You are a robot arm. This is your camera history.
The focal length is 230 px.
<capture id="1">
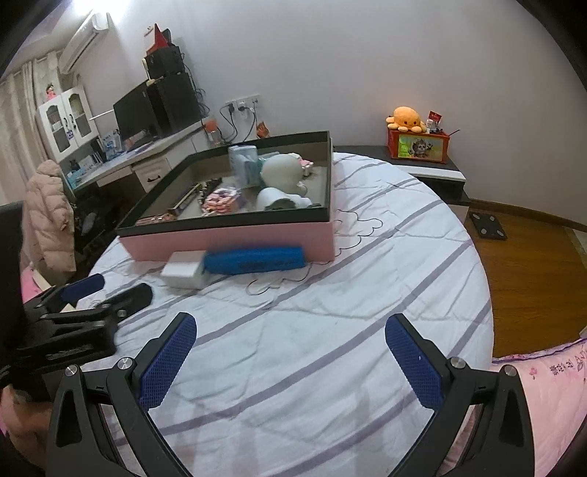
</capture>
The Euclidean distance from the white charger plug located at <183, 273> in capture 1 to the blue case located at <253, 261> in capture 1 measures 7.4 cm.
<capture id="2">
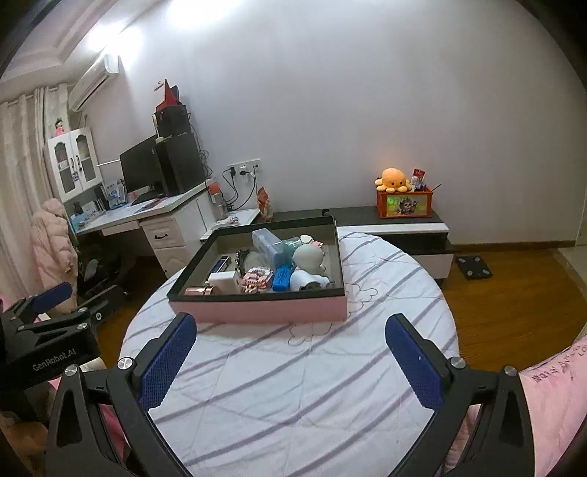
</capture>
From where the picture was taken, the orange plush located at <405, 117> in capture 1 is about 86.0 cm away.
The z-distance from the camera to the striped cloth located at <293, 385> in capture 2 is 23.1 cm.
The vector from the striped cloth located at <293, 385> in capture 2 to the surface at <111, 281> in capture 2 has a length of 203.5 cm.
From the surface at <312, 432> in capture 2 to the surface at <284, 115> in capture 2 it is 146.5 cm.
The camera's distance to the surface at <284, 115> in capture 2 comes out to 122.0 cm.
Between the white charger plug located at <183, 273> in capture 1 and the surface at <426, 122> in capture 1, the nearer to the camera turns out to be the white charger plug located at <183, 273> in capture 1.
